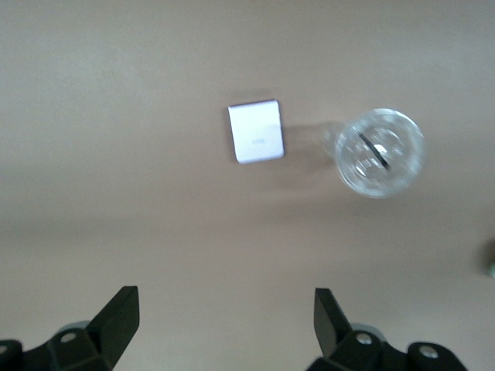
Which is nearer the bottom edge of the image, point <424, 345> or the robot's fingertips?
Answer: point <424, 345>
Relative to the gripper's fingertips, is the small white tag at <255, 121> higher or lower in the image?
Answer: higher
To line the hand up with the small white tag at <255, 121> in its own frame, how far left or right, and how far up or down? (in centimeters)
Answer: 2.3 to the right, 12.4 up
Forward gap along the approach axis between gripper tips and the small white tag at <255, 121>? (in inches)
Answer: 12.2
